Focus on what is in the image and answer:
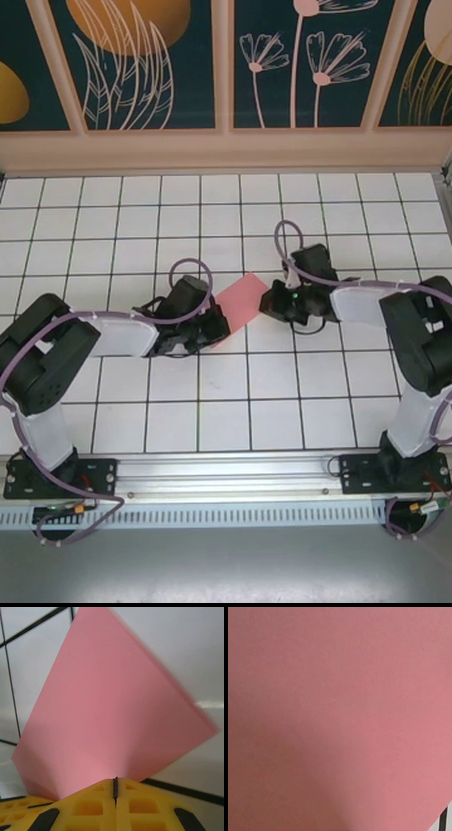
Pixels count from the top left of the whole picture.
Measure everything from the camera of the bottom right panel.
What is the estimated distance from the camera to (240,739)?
0.074 m

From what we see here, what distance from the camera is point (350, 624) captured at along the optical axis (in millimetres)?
88

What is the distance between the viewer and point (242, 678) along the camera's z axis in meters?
0.074

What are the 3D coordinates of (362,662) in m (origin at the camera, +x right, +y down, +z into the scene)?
(0.006, -0.015, 0.092)

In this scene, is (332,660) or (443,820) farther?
(443,820)

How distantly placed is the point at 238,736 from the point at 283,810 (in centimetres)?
2.1

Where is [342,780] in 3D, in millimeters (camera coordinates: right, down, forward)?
(1, 17, 90)

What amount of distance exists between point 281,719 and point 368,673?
0.028 meters

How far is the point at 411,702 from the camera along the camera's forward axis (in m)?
0.103

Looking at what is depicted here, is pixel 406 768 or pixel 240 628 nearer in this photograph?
pixel 240 628

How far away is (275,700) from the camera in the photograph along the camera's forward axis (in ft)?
0.256

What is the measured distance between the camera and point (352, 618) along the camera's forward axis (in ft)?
0.292

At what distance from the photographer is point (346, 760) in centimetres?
9.0

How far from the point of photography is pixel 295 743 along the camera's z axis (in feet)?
0.266

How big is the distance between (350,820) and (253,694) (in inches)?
1.70

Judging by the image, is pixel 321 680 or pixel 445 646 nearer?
pixel 321 680

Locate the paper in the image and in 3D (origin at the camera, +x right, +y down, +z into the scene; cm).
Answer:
[295, 705], at (-1.1, -0.3, 8.1)
